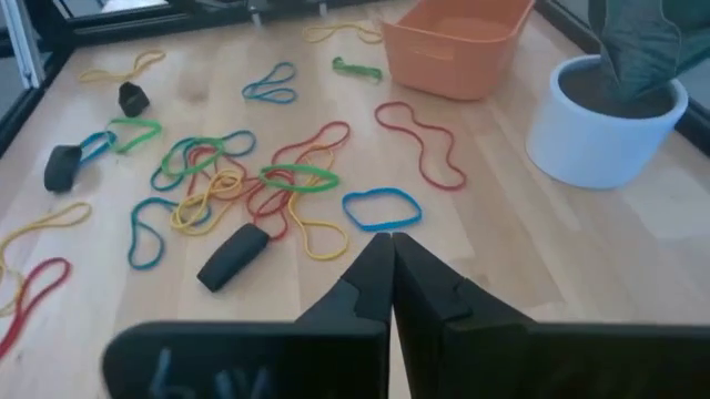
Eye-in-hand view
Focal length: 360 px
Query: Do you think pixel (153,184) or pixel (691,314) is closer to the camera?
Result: Pixel (691,314).
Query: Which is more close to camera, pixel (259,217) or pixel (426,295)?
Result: Pixel (426,295) is closer to the camera.
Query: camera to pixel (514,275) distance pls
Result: 0.269m or so.
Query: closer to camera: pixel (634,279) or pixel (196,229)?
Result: Pixel (634,279) is in front.
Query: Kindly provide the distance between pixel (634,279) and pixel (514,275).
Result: Looks like 0.084m.
